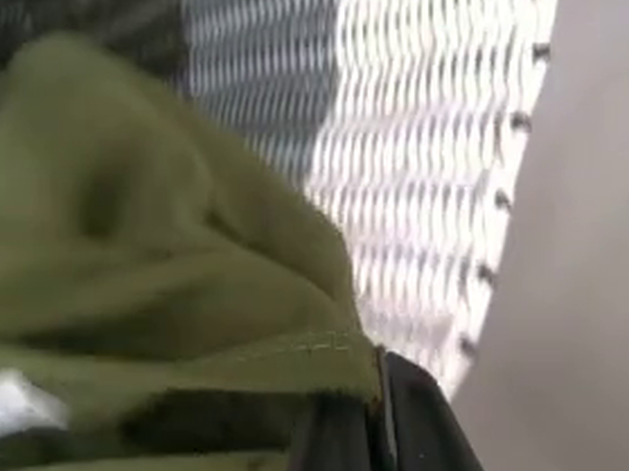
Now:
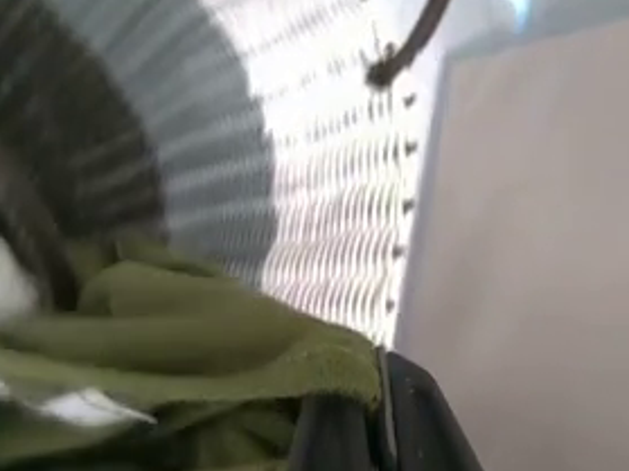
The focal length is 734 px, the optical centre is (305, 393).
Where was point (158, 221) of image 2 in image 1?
[178, 80]
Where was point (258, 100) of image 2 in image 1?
out of view
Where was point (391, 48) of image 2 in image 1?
out of view
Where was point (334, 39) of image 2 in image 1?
out of view
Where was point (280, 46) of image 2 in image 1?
out of view
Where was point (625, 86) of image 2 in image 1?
out of view
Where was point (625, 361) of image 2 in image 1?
out of view
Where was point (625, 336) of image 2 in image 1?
out of view
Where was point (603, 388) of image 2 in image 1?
out of view
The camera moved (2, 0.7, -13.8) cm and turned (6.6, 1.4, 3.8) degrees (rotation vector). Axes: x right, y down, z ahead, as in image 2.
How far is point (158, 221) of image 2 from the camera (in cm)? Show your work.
Match in image 1: (178, 80)
Lens distortion: small
With the camera's turn undone = (178, 80) rotated by (-6.6, -1.4, -3.8) degrees = (148, 184)
Shift in y = 184 - 221 = -37 px
Pixels from centre = 184 - 393 = -209 px
Depth = (focal length · move down - pixels from centre · move ahead) / shift = (734 · 0.7 - (-209) · (-13.8)) / (-37) = (513.8 - 2884.2) / (-37) = -2370.4 / (-37) = 64.1 cm
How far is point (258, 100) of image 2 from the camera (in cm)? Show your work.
Match in image 1: out of view, so can't triangulate
Estimated depth ≈ 56.0 cm
